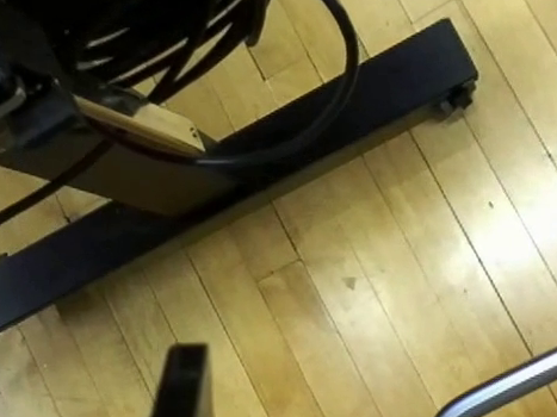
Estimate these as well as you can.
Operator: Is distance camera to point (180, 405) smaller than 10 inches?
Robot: yes
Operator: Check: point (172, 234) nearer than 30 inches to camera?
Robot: no
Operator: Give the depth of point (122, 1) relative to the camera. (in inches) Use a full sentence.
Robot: The z-distance from the camera to point (122, 1) is 11.9 inches.
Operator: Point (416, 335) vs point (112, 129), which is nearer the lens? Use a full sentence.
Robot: Comparing how far point (416, 335) and point (112, 129) are from the camera, the nearer is point (112, 129).
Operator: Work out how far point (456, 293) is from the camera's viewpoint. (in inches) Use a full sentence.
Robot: Seen from the camera, point (456, 293) lies at a depth of 37.2 inches.
